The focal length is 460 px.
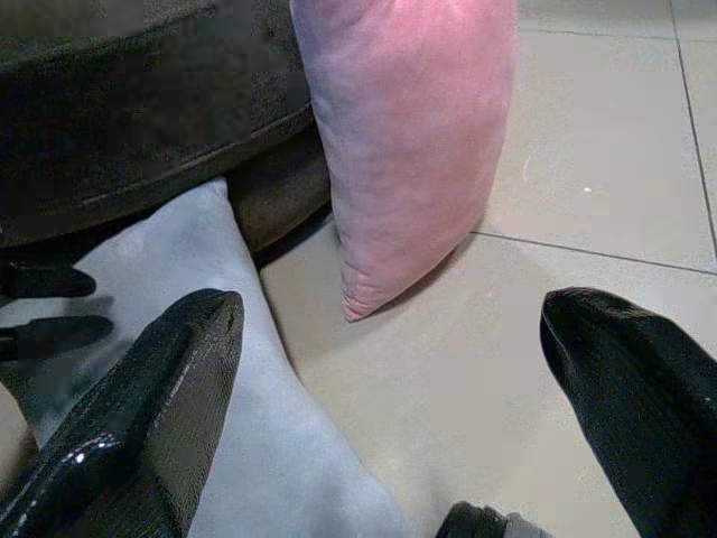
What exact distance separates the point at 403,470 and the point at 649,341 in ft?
1.47

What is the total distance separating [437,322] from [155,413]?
518 millimetres

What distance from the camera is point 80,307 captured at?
0.39 m

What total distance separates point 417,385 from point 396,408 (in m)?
0.04

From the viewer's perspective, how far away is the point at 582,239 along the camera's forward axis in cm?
61.4

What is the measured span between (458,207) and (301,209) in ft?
0.67

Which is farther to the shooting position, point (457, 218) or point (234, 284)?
point (457, 218)

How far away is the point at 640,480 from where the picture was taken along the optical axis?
7.4 cm

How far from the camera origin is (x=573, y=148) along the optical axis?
0.71m

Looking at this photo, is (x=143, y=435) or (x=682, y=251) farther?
(x=682, y=251)

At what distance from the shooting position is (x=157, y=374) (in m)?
0.07

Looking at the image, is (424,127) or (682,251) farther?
(682,251)

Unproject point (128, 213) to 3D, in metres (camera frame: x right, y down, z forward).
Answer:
(-0.218, -0.048, 0.433)

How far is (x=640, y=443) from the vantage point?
0.236 ft

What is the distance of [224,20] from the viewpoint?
0.35 m

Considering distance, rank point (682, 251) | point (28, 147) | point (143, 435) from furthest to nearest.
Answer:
point (682, 251)
point (28, 147)
point (143, 435)

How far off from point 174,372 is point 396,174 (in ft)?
1.18

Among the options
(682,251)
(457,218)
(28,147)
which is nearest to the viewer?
(28,147)

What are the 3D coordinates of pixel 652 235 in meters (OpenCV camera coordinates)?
(0.391, -0.038, 0.605)

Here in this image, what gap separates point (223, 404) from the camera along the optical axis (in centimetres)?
9.3

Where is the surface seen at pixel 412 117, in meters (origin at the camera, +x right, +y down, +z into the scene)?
(0.045, -0.121, 0.374)

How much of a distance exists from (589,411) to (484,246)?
55.2cm

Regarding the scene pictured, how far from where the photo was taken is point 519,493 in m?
0.45
